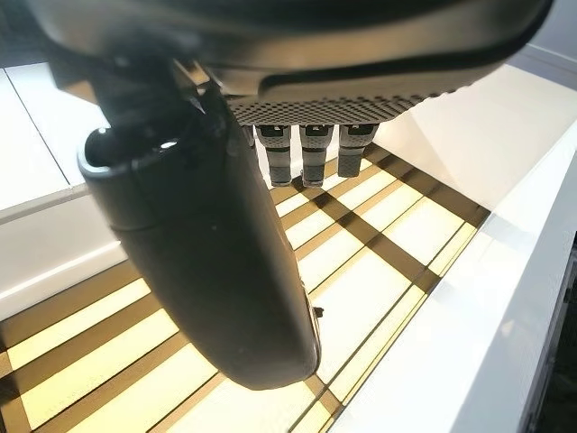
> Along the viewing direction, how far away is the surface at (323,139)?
14.6 cm
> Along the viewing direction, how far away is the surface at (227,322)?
6.9 cm
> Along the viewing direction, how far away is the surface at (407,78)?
6.4 cm
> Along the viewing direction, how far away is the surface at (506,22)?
4.9 cm
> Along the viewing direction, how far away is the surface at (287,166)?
16.8 cm
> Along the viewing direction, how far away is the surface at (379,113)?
8.7 cm
